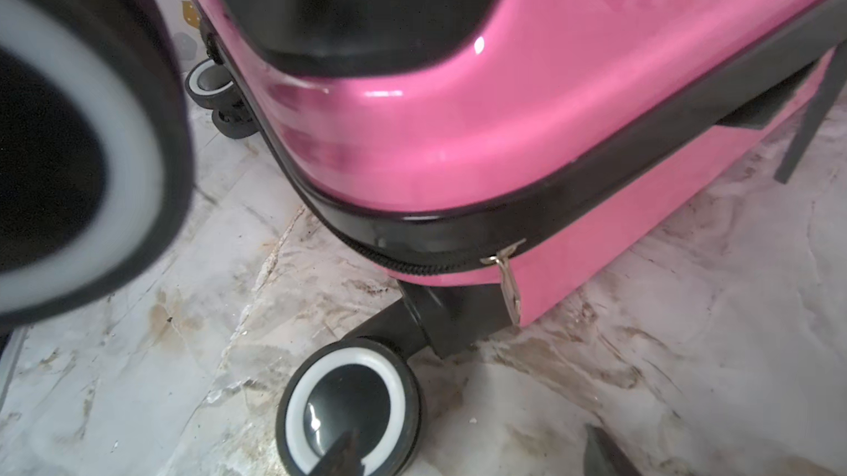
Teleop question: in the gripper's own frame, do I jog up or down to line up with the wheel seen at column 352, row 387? Down
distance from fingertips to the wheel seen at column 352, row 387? Approx. 6.9 centimetres
